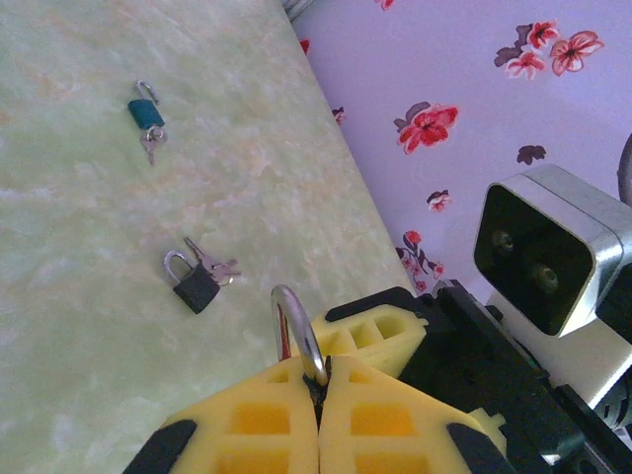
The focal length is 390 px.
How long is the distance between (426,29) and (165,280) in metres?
0.65

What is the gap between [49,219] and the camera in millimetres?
251

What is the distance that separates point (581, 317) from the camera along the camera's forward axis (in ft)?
0.38

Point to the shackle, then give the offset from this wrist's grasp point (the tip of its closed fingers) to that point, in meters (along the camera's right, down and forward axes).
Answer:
(296, 321), offset (-0.005, -0.013, -0.018)

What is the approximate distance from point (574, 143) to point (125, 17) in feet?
2.10

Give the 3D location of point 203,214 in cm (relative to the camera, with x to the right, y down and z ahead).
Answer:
(-10.5, -2.0, 36.2)

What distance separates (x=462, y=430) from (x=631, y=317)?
7.9cm

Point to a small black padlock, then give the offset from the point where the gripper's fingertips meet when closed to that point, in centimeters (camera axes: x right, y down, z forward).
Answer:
(193, 281), offset (-9.8, 0.6, 21.1)

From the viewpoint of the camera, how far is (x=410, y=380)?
16.5cm

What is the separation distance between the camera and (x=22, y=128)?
10.27 inches

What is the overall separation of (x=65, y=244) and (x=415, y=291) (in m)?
0.62

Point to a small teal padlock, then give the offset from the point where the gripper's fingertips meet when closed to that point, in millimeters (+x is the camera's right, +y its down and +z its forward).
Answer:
(146, 112), offset (-153, -142, 251)

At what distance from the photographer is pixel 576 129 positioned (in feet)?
1.97

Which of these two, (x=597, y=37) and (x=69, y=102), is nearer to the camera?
(x=69, y=102)

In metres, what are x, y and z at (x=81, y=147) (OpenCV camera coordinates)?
(-0.177, -0.067, 0.290)

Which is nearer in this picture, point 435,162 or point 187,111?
point 187,111

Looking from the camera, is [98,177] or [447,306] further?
[98,177]

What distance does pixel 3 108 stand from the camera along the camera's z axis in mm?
257

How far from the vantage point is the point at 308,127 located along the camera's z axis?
2.066 ft

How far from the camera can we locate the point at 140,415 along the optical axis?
24.3cm
